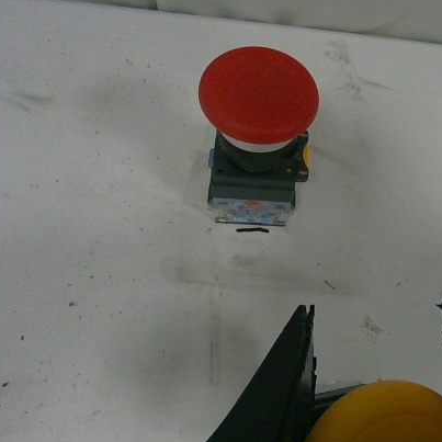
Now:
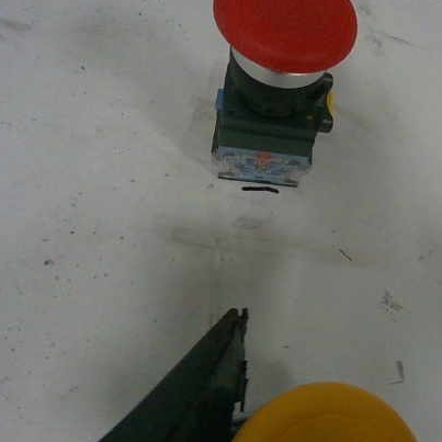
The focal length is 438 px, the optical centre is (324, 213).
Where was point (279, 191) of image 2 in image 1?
[269, 230]
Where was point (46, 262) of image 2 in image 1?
[71, 304]
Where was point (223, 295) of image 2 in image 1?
[222, 326]
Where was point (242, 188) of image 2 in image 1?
[237, 229]
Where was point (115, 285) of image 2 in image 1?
[129, 321]
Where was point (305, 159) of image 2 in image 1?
[288, 204]
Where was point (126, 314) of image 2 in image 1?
[139, 346]
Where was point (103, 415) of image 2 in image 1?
[122, 433]
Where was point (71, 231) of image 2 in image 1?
[91, 276]
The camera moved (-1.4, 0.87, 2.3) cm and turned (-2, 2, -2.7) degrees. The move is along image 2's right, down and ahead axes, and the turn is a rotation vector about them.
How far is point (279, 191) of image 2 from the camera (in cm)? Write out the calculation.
Match in image 1: (269, 230)
Lens distortion: small
Corrected for the turn = (269, 230) rotated by (2, -2, 2.7) degrees = (253, 212)
Shift in x = 253 - 279 = -26 px
Pixels from centre = 253 - 324 = -71 px
Depth = (focal length × move right - pixels from centre × move ahead) / shift = (438 × (-1.4) - (-71) × 2.3) / (-26) = (-613.2 - (-163.3)) / (-26) = -449.9 / (-26) = 17.3 cm
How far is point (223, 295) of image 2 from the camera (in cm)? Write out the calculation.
Match in image 1: (222, 326)
Lens distortion: small
Corrected for the turn = (222, 326) rotated by (2, -2, 2.7) degrees = (202, 305)
Shift in x = 202 - 223 = -21 px
Pixels from centre = 202 - 324 = -122 px
Depth = (focal length × move right - pixels from centre × move ahead) / shift = (438 × (-1.4) - (-122) × 2.3) / (-21) = (-613.2 - (-280.6)) / (-21) = -332.6 / (-21) = 15.8 cm
